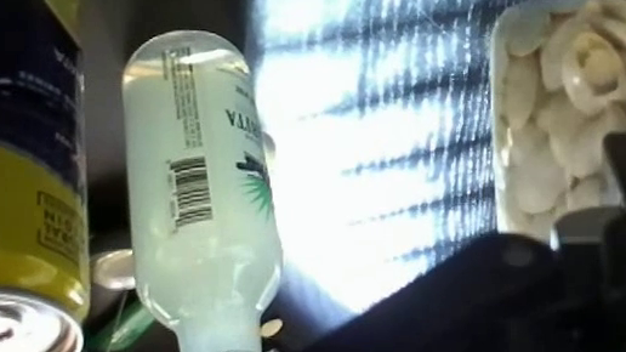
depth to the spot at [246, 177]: 327 mm
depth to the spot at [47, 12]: 273 mm
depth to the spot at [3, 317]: 228 mm
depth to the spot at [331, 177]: 463 mm
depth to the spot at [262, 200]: 326 mm
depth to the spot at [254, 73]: 392 mm
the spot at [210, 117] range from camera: 337 mm
